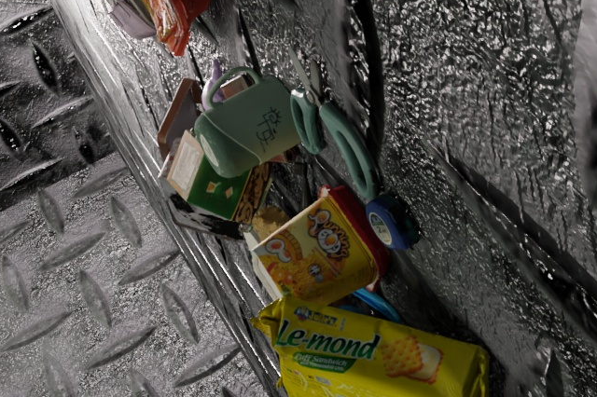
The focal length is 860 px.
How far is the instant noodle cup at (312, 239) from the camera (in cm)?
93.9
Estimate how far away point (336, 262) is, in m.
1.050
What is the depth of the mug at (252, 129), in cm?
96.9
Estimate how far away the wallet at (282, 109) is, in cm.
107.1
